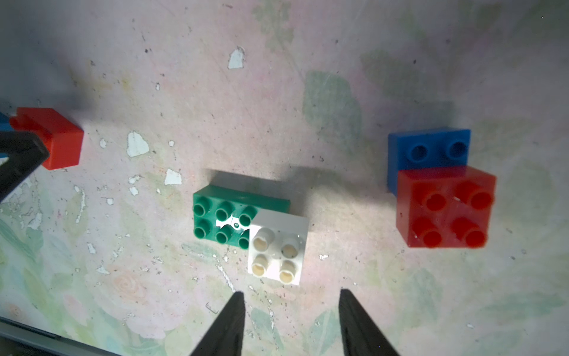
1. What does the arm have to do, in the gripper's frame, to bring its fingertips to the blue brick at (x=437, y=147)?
In the tool frame, the offset from the fingertips to the blue brick at (x=437, y=147) is 74 millimetres right, 58 millimetres up and 33 millimetres forward.
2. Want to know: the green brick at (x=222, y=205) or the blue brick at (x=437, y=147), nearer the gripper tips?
The green brick is nearer.
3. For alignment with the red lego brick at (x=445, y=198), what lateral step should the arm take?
I'd say 65 millimetres right.
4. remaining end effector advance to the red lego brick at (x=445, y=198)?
It's 9 millimetres.
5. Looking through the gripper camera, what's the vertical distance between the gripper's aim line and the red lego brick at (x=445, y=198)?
The red lego brick at (x=445, y=198) is 45 millimetres up.
